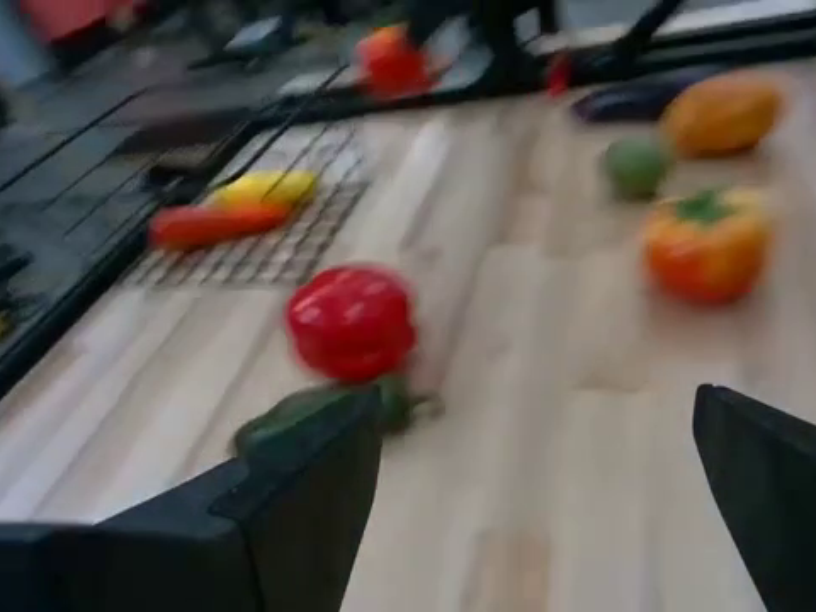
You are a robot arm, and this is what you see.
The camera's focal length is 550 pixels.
Prompt: If columns are counted from the image's left edge, is the orange tomato near [708, 237]'s column number minus the red pepper near [347, 308]'s positive or negative?
Response: positive

Prompt: Switching this landscape shot to portrait by rotating it 90 degrees to the left, is the orange tomato near [708, 237] above or below the red pepper near [347, 308]?
Response: above

